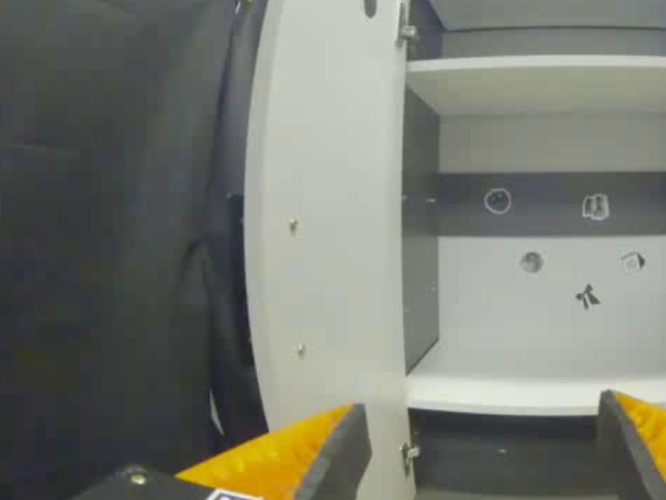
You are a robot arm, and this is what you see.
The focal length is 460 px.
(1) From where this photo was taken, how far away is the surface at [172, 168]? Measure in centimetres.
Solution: 99.9 centimetres
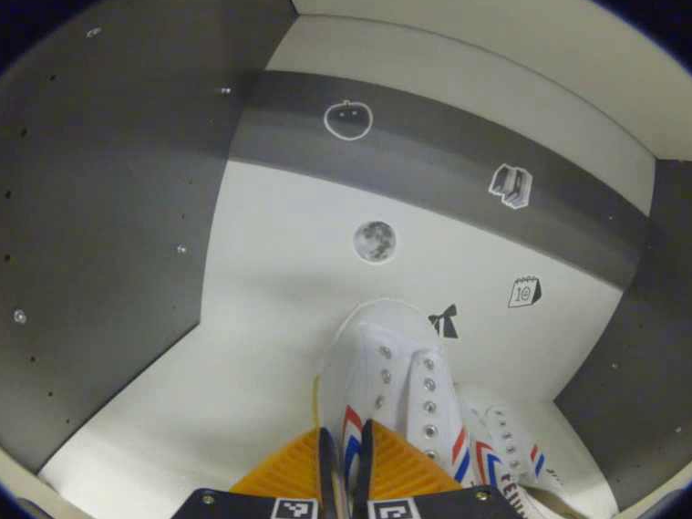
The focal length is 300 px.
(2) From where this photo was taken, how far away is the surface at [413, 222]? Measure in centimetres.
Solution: 26.3 centimetres
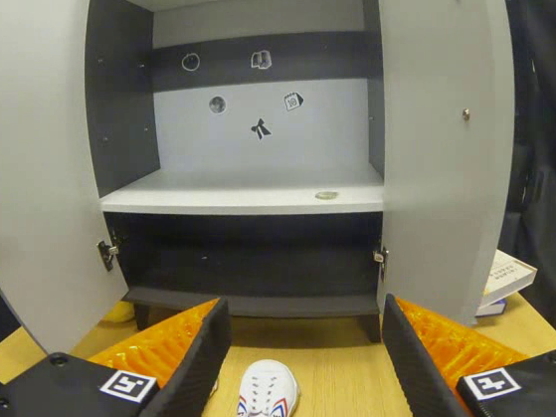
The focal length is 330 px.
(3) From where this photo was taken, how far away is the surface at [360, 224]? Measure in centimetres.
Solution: 71.2 centimetres
